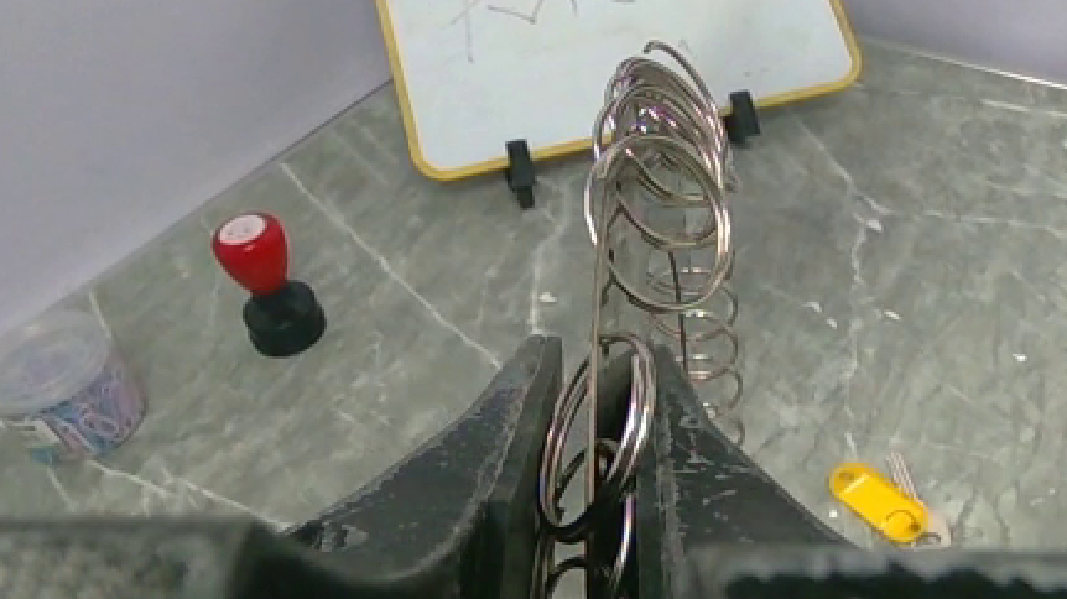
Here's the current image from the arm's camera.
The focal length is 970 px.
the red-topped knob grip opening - 3.6 centimeters.
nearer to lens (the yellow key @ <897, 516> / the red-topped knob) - The yellow key.
